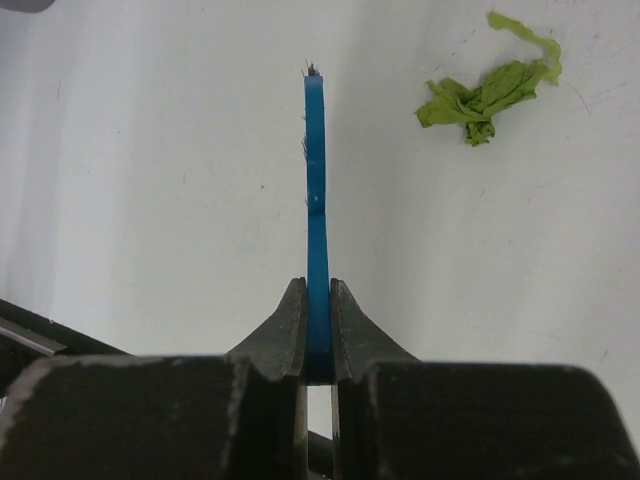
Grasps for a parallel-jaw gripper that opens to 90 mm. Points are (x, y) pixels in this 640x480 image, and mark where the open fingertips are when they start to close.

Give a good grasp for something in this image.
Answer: [[475, 158], [498, 61]]

